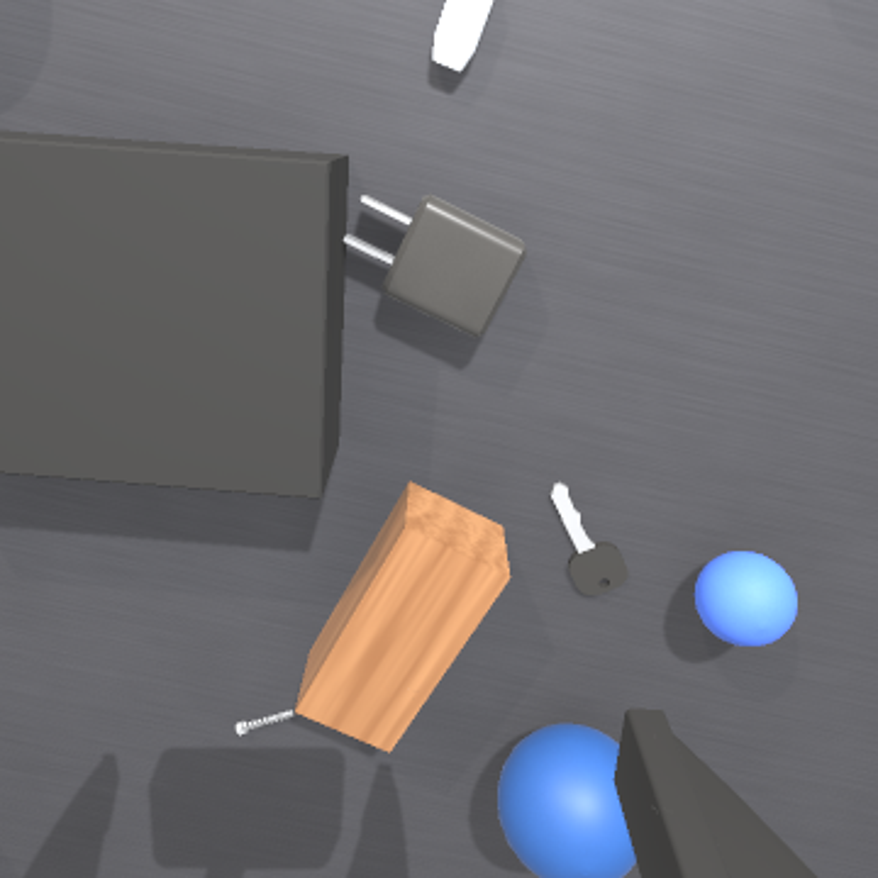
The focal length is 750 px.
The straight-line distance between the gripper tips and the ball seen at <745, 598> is 8in.
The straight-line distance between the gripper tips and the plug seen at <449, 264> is 6in.
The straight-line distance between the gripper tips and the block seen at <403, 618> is 6in.
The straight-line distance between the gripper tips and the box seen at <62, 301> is 6in.
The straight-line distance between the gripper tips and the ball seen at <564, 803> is 8in.
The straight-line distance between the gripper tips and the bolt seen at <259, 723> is 9in.
